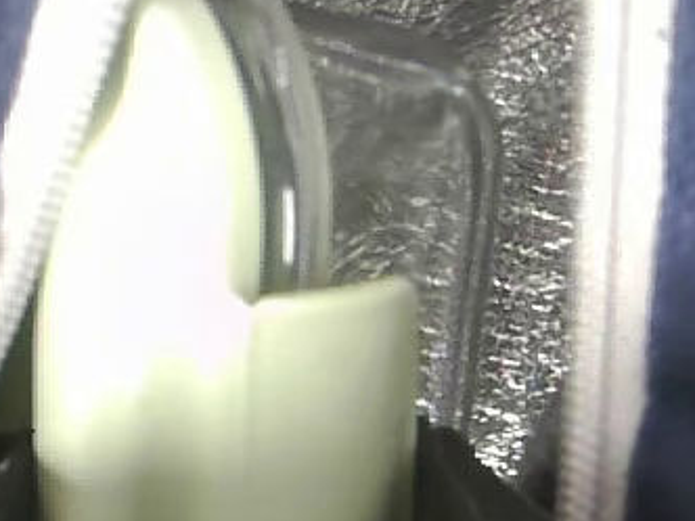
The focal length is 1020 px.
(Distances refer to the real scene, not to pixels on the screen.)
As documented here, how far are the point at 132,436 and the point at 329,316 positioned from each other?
22 millimetres

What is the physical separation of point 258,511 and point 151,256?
0.087 feet

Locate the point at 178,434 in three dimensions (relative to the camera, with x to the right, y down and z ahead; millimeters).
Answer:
(-16, 16, 96)

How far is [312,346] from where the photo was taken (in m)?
0.096

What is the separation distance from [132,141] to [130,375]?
0.073 ft

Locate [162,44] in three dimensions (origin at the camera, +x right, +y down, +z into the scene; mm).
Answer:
(-17, -20, 94)

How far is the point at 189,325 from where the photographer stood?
0.309 feet

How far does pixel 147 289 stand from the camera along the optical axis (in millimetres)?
95

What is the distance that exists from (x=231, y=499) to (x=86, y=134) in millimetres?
37

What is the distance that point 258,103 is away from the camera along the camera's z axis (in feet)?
0.312

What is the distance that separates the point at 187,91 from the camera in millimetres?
93

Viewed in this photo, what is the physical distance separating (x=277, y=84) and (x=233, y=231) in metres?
0.015

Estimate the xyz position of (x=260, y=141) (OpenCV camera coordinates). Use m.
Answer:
(-0.008, -0.011, 0.095)

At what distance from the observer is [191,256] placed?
3.68 inches

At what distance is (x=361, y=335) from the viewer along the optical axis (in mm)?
100

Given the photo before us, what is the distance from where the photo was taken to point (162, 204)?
0.094 m

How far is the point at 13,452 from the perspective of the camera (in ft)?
0.343
